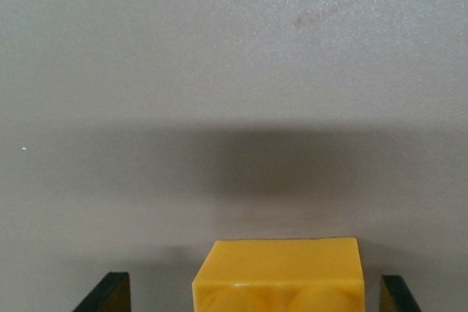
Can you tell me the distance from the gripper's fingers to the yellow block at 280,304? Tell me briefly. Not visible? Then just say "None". The distance separating the yellow block at 280,304 from the fingertips is 19 millimeters.
